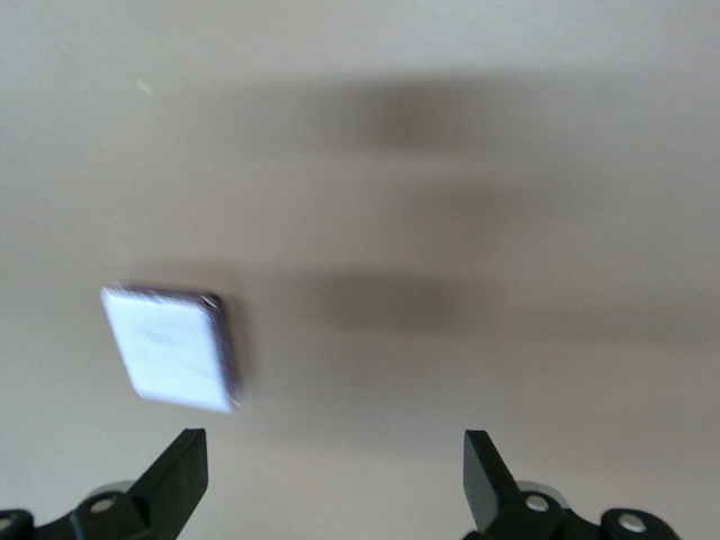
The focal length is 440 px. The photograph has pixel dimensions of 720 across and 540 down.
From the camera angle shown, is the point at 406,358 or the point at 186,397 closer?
the point at 406,358

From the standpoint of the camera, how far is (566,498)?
302 millimetres

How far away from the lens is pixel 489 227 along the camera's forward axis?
0.22 metres

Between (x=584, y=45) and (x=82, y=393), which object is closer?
(x=584, y=45)

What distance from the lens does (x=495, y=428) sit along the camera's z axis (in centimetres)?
28.3

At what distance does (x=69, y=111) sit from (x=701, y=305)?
34.2cm

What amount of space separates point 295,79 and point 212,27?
4.3cm

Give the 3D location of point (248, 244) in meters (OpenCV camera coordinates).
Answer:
(-0.066, -0.017, 0.250)

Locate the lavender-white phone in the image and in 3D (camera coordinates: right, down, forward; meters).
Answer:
(169,347), at (-0.126, 0.047, 0.283)

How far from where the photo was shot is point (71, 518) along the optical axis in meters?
0.10

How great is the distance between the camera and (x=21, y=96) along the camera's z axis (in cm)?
22.9

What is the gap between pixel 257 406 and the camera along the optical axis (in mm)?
316

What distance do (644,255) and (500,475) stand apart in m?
0.15

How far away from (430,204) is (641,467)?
22.4cm

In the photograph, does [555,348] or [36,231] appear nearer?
[555,348]

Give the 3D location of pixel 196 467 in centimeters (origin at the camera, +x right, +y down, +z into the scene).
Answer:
(-5.5, 6.3, 14.2)

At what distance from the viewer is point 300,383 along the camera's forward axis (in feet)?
0.97

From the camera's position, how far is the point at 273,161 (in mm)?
222
